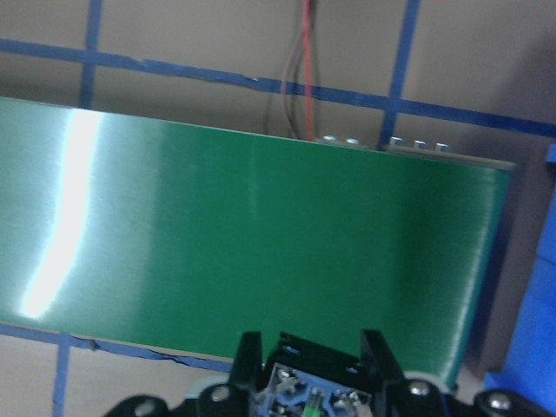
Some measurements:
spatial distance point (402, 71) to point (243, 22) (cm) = 13
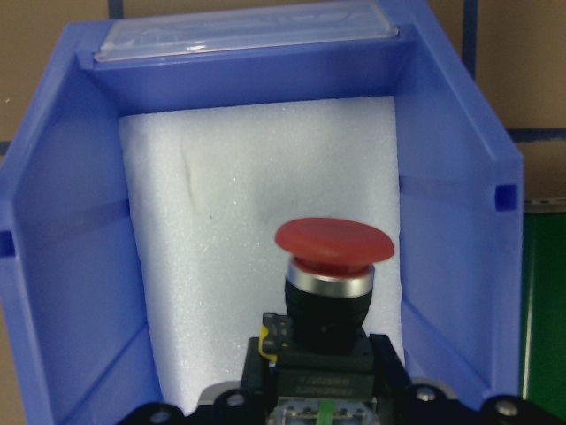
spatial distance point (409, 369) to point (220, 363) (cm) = 12
